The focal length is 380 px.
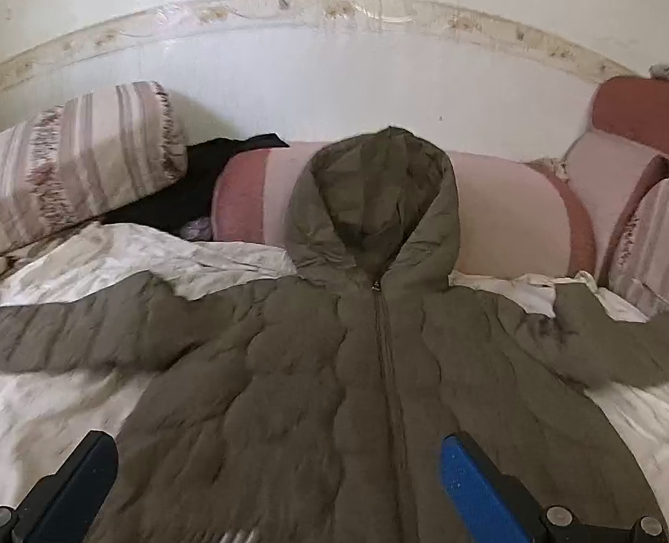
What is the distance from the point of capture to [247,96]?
0.868 metres

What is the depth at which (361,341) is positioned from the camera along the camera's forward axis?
486 mm

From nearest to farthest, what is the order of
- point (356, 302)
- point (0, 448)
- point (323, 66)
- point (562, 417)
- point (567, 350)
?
1. point (0, 448)
2. point (562, 417)
3. point (567, 350)
4. point (356, 302)
5. point (323, 66)

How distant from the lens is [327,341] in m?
0.477

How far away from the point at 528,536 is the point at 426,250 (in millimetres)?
563

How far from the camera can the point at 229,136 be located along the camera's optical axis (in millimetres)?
906

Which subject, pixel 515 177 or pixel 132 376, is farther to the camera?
pixel 515 177

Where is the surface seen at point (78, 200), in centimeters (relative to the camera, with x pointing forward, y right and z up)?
(60.2, -47.3, 15.2)

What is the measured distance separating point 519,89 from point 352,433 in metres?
0.980

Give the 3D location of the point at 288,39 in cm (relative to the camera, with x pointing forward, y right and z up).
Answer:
(81.4, -9.1, 57.6)

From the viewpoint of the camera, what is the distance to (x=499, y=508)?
7.0 cm

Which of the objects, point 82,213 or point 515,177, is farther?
point 515,177

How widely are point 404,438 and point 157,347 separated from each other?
0.289 metres

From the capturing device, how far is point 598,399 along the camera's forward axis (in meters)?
0.418

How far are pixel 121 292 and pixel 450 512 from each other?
491 mm

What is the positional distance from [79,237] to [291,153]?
1.540ft

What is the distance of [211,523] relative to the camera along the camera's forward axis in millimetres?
233

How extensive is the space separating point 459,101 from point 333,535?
3.194 feet

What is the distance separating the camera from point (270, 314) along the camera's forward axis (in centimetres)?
51.7

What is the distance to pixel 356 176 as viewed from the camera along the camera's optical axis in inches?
22.58

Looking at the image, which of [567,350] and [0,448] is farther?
[567,350]

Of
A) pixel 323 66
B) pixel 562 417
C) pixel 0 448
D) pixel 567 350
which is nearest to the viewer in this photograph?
pixel 0 448

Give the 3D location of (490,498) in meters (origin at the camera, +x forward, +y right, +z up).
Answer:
(0.075, 0.040, -0.052)
